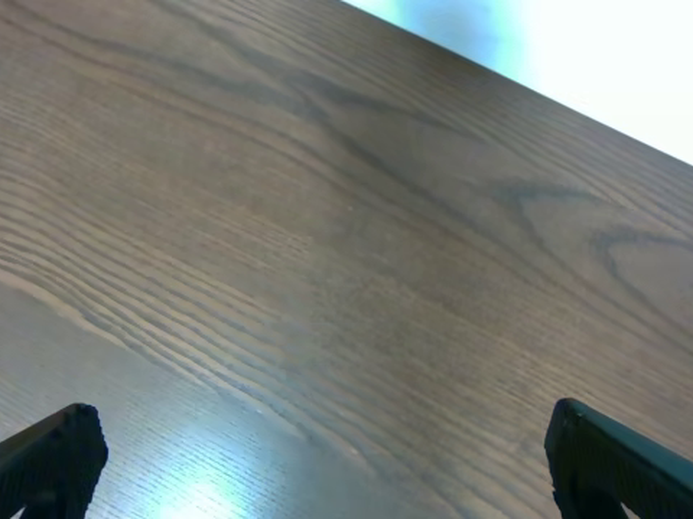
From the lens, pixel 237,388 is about 14.4 inches away.
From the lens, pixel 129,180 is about 15.2 inches away.
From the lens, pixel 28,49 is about 15.6 inches away.
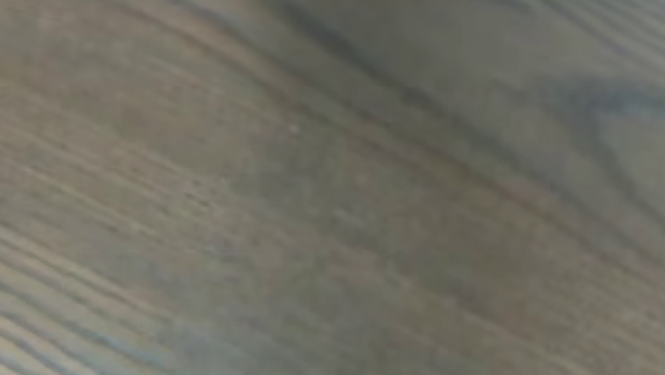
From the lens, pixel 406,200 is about 15.8 inches away.
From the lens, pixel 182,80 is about 15.7 inches away.
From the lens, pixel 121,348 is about 14.5 inches away.
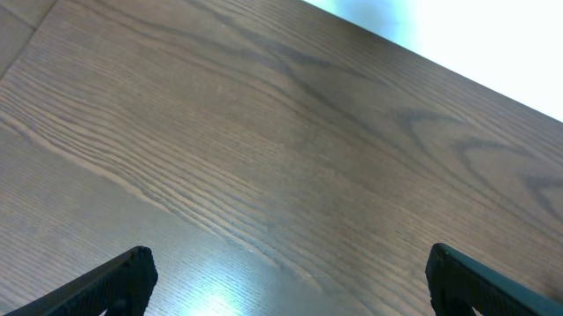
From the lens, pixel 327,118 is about 15.8 inches away.
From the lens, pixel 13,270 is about 14.2 inches away.
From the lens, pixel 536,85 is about 14.4 inches away.
